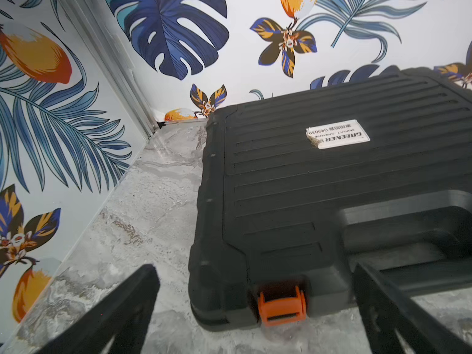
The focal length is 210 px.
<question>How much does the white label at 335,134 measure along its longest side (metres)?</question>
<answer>approx. 0.066 metres</answer>
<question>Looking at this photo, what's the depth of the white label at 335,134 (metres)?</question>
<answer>approx. 0.247 metres</answer>
